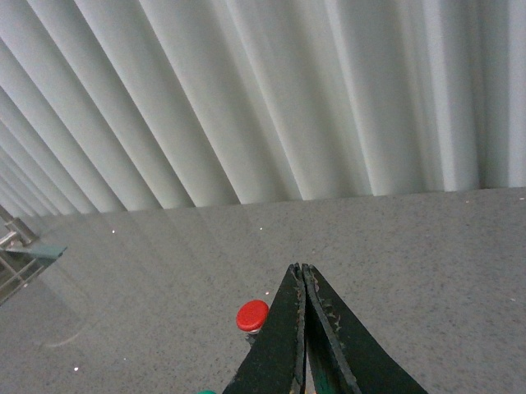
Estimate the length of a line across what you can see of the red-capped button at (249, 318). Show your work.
Physical span ≈ 3.6 cm
Endpoints: (244, 331), (259, 300)
Span in the image = √((259 − 244)² + (331 − 300)²) = 34 px
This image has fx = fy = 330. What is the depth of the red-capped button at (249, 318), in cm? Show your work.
Distance = focal length × physical span ÷ span in the image = 330 × 3.6 ÷ 34 = 34.9 cm
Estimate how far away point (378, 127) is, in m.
0.517
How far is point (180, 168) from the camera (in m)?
0.721
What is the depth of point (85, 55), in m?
0.638
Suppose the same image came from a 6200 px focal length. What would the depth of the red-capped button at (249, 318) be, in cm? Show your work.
Distance = focal length × physical span ÷ span in the image = 6200 × 3.6 ÷ 34 = 656.5 cm
